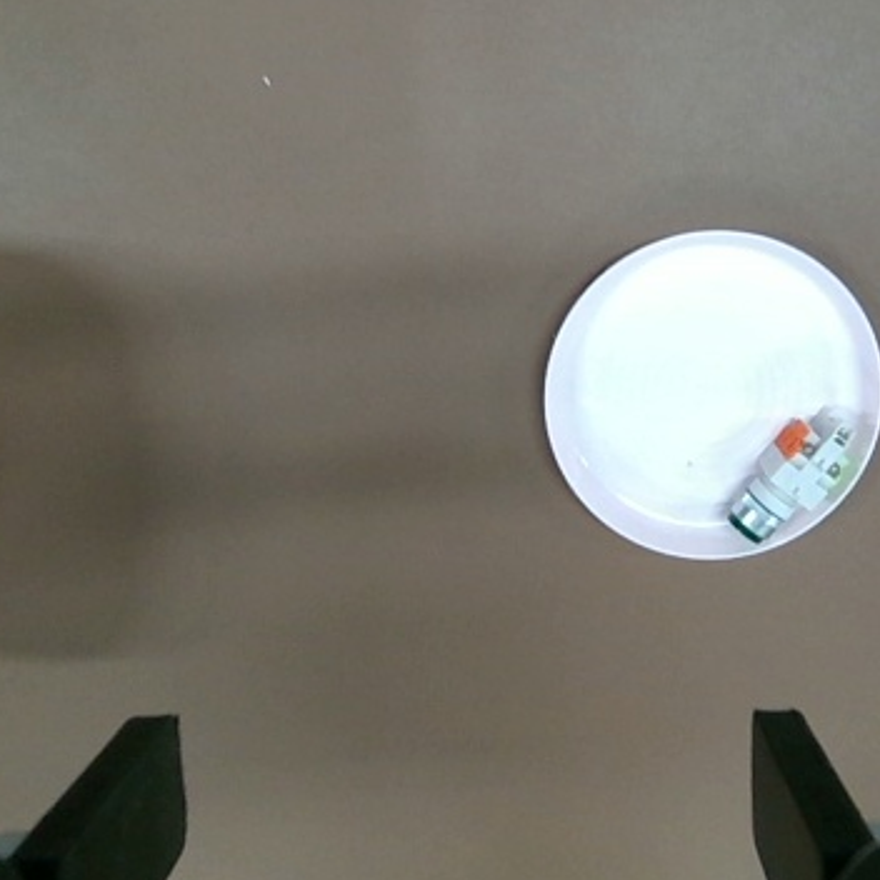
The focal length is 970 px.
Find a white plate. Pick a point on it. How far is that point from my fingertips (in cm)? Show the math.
Where the fingertips would meet: pixel (466, 731), depth: about 16.4 cm
White plate: pixel (711, 338), depth: about 53.6 cm
Ahead = object depth - fingertip depth = 53.6 - 16.4 = 37.2 cm
Right of the fingertips: about 11.1 cm
Down from the fingertips: about -8.2 cm
Distance = sqrt(ahead^2 + right^2 + down^2) = sqrt(37.2^2 + 11.1^2 + (-8.2)^2) = 39.7 cm
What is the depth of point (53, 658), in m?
0.604
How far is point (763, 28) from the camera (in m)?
0.504
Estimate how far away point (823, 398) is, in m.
0.538
